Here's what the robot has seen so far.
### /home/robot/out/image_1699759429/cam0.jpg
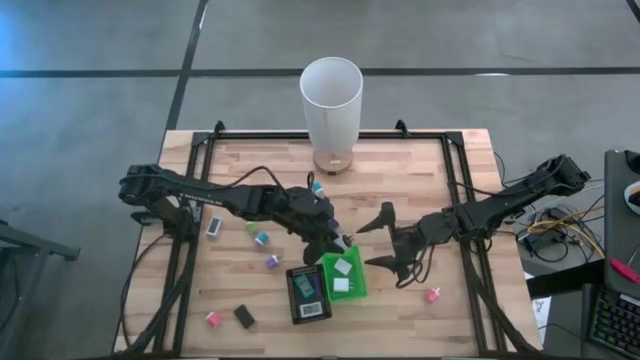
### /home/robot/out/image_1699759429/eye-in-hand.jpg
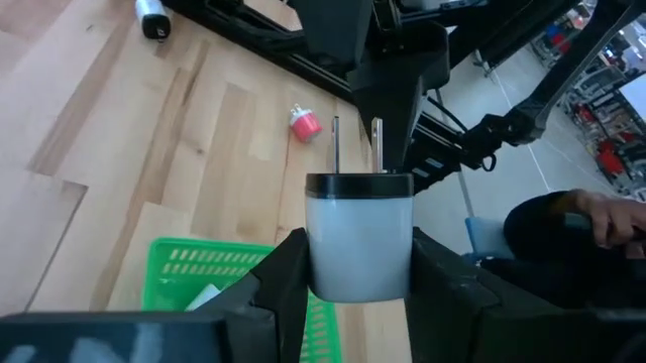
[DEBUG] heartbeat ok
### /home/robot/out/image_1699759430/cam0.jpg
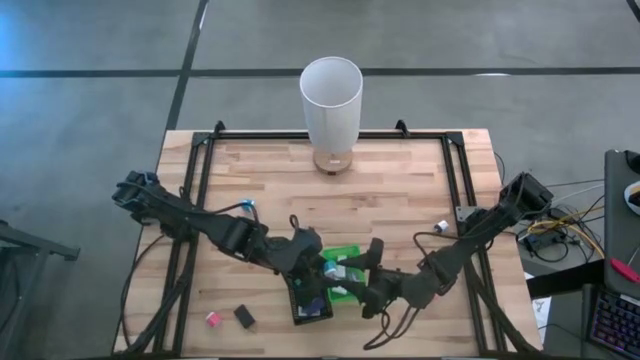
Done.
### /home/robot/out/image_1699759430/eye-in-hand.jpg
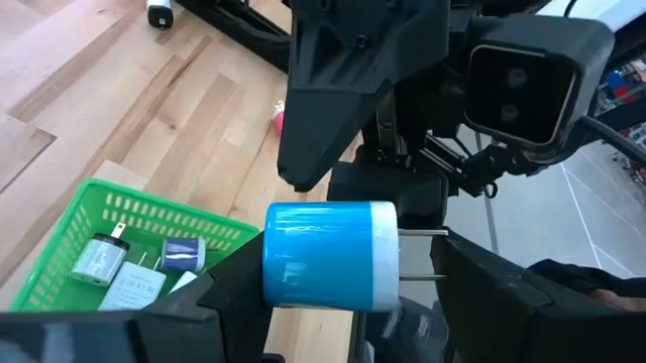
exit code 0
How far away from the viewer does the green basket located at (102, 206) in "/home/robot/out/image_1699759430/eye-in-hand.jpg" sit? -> About 27.6cm
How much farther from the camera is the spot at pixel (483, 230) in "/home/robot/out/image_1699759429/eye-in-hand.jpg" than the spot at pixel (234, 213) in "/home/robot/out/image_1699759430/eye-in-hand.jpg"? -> 38.4cm
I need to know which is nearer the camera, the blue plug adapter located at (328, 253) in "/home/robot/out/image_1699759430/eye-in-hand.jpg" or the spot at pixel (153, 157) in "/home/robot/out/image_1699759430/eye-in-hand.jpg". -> The blue plug adapter located at (328, 253) in "/home/robot/out/image_1699759430/eye-in-hand.jpg"
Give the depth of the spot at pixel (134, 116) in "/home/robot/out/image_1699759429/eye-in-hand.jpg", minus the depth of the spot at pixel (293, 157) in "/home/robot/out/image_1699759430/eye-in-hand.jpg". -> 22.8cm
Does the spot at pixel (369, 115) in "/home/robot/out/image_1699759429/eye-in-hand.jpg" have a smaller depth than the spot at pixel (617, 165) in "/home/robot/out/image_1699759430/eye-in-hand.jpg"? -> Yep
